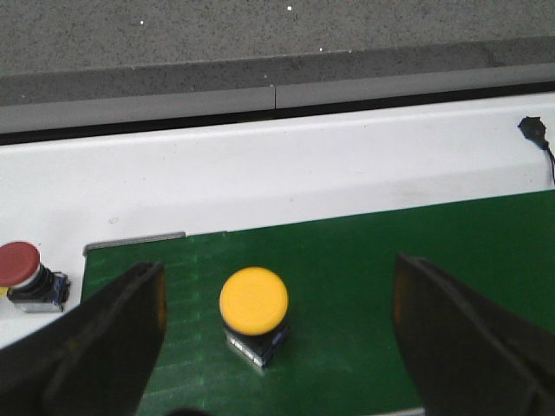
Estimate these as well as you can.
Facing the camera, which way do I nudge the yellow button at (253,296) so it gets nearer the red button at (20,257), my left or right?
Right.

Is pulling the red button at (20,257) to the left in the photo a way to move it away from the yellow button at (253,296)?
Yes.

